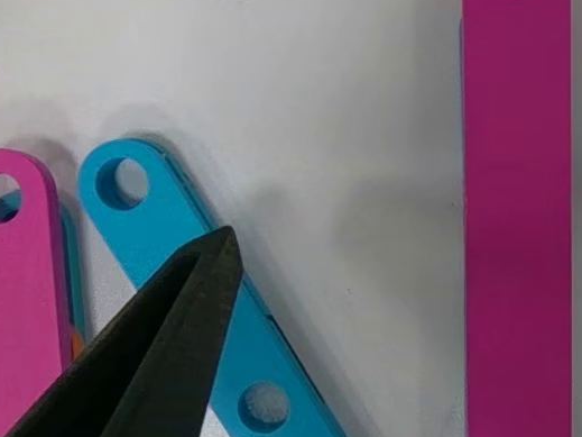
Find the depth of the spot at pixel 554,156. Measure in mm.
Around 127 mm.
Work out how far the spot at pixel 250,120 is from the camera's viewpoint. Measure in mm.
153 mm.
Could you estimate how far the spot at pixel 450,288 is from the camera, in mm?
Around 143 mm.
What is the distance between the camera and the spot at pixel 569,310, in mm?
Somewhere near 125 mm.
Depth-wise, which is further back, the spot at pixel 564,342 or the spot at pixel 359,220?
Probably the spot at pixel 359,220.
